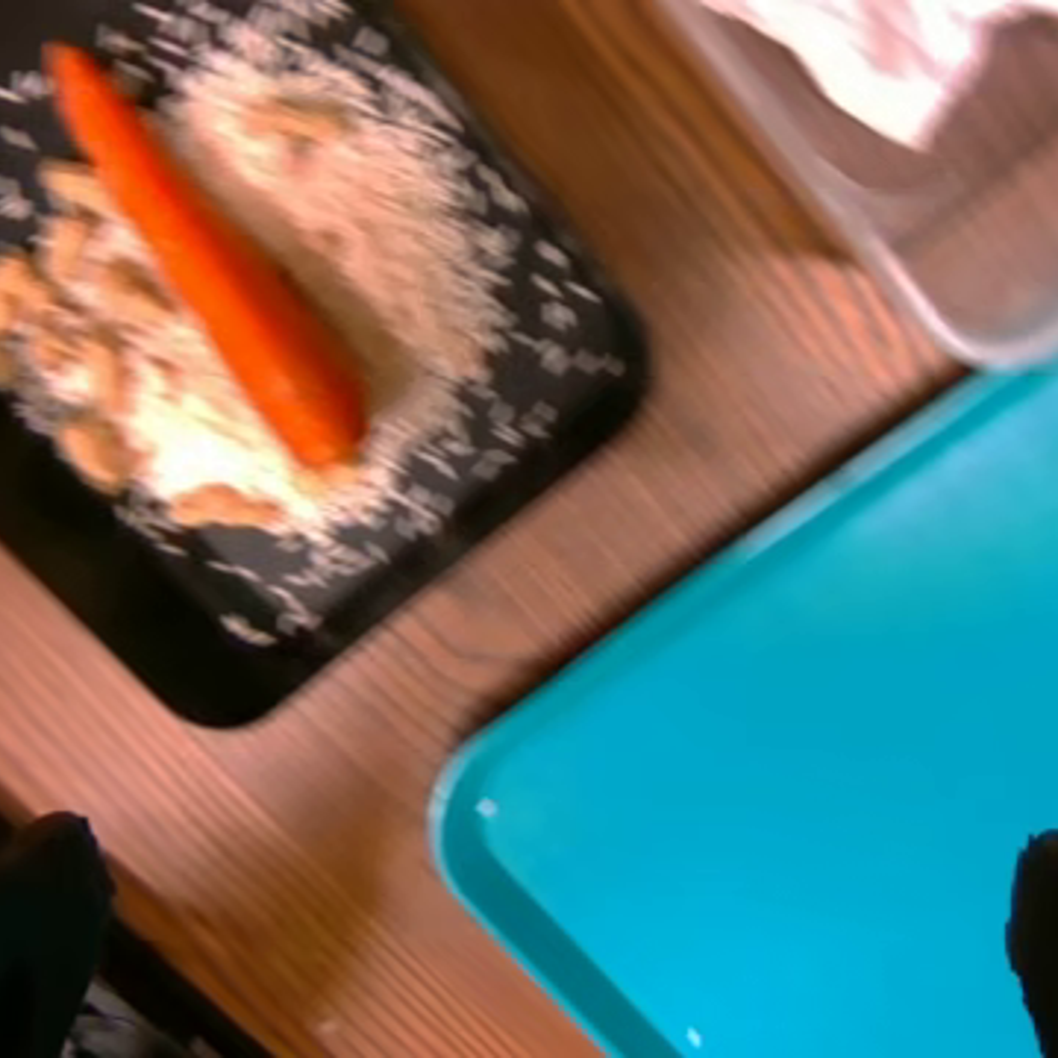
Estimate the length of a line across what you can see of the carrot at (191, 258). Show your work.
True size ≈ 2.3 cm
Endpoints: (166, 277), (234, 226)
Apparent size = sqrt((234 - 166)^2 + (277 - 226)^2) = 85 px
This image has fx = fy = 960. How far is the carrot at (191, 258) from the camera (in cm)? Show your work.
Distance = focal length * true size / apparent size = 960 * 2.3 / 85 = 26.0 cm
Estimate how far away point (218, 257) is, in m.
0.260
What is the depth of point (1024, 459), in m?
0.287
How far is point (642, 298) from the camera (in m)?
0.283
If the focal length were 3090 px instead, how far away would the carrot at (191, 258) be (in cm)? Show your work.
Distance = focal length * true size / apparent size = 3090 * 2.3 / 85 = 83.6 cm
